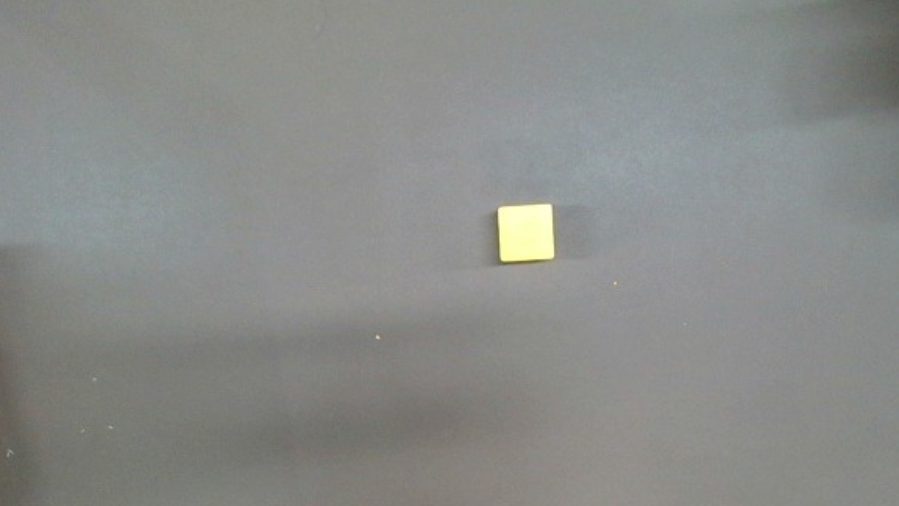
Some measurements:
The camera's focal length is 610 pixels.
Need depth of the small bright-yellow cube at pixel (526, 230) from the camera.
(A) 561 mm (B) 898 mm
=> A
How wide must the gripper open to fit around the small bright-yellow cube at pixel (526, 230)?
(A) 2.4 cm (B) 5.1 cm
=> B
